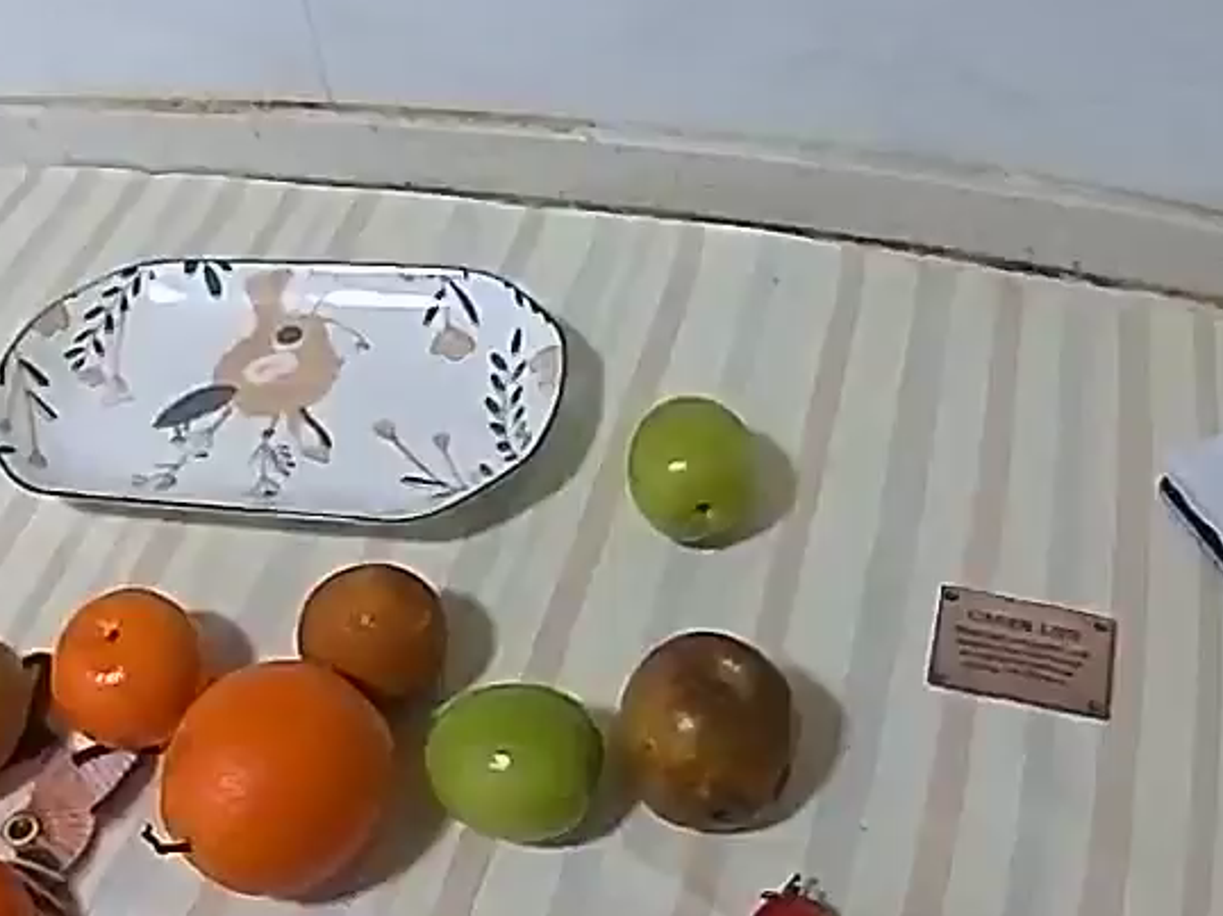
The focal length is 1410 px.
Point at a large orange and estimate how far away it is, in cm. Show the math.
Pixel: (283, 755)
Opposite edges: (219, 883), (336, 672)
Size in pixels = √((336 − 219)² + (883 − 672)²) = 241 px
Real size ≈ 8.1 cm
Depth = focal length × real size ÷ size in pixels = 1410 × 8.1 ÷ 241 = 47.4 cm
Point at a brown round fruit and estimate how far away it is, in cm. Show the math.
Pixel: (712, 714)
Opposite edges: (708, 633), (708, 830)
Size in pixels = 830 − 633 = 197 px
Real size ≈ 6.7 cm
Depth = focal length × real size ÷ size in pixels = 1410 × 6.7 ÷ 197 = 48.0 cm
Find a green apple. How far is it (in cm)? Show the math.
Pixel: (510, 755)
Opposite edges: (426, 762), (603, 762)
Size in pixels = 603 − 426 = 177 px
Real size ≈ 6.0 cm
Depth = focal length × real size ÷ size in pixels = 1410 × 6.0 ÷ 177 = 47.8 cm
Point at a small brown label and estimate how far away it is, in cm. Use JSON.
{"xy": [1028, 651], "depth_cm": 51.2}
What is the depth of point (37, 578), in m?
0.609
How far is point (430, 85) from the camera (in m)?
0.695
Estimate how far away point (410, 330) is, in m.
0.658
